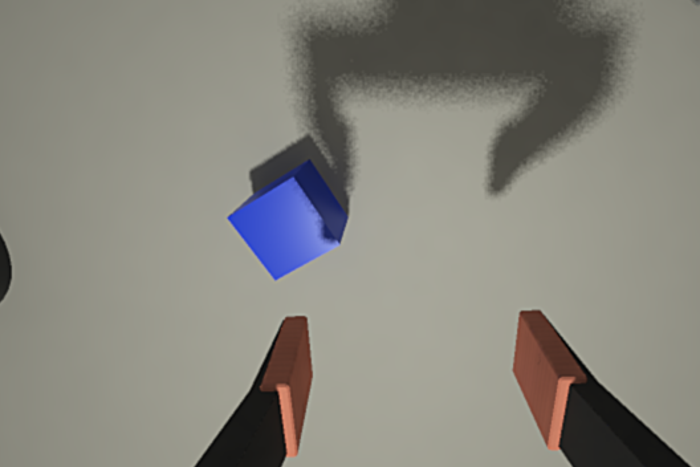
Compute the distance along the gripper's forward axis from the finger tips to the cube at (291, 220). Answer: 6.2 cm
Compute the distance along the gripper's forward axis from the finger tips to the point at (143, 381). Answer: 10.4 cm
Compute the distance along the gripper's forward axis from the finger tips to the point at (427, 264). Answer: 9.4 cm
